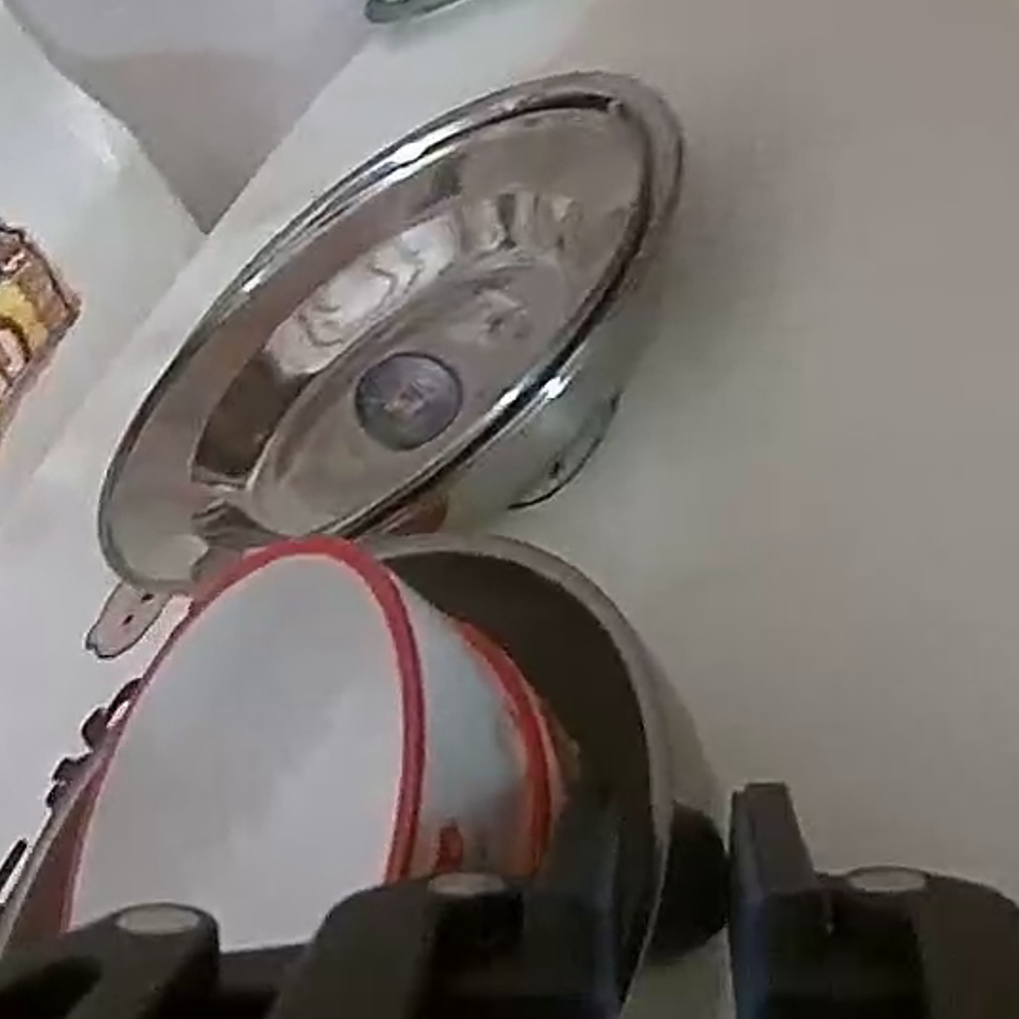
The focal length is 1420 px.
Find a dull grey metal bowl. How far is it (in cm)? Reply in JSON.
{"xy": [418, 360], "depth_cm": 35.2}
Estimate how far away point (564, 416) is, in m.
0.289
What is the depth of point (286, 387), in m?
0.368
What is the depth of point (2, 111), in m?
0.471
